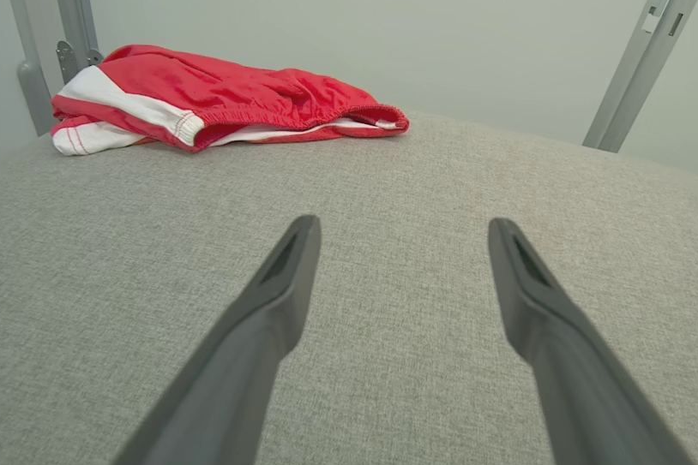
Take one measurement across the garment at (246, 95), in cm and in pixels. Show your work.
True size ≈ 26.9 cm
Opposite edges: (52, 101), (365, 92)
Apparent size = √((365 − 52)² + (101 − 92)²) = 313 px
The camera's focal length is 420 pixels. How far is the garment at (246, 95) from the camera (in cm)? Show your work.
Distance = focal length × true size / apparent size = 420 × 26.9 / 313 = 36.1 cm
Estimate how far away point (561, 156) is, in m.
0.43
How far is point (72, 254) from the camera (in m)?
0.23
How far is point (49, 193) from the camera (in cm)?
26.9
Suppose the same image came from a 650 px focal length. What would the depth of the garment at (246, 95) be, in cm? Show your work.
Distance = focal length × true size / apparent size = 650 × 26.9 / 313 = 55.9 cm
